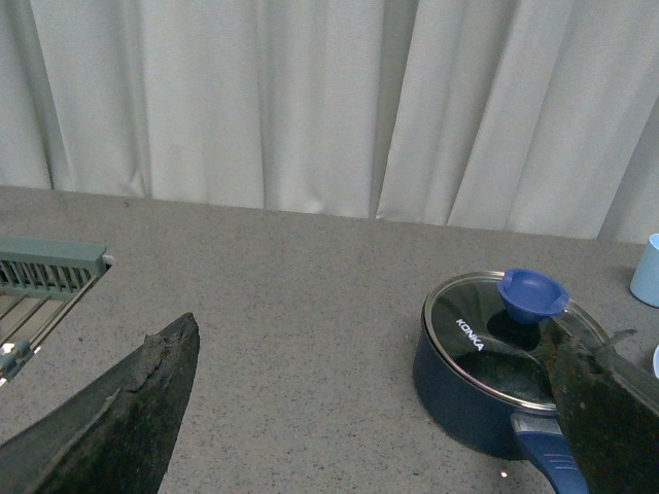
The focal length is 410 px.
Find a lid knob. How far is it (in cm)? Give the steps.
Location: (533, 297)
Endpoints: (503, 279), (556, 314)
Size in pixels = sqrt((556 - 503)^2 + (314 - 279)^2) = 64 px
Actual size: about 5.2 cm
Distance from the camera = focal length * actual size / size in pixels = 410 * 5.2 / 64 = 33.3 cm
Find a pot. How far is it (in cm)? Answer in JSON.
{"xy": [481, 381], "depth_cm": 33.0}
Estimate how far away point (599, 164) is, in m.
0.65
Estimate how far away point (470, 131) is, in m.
0.64
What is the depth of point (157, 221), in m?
0.67
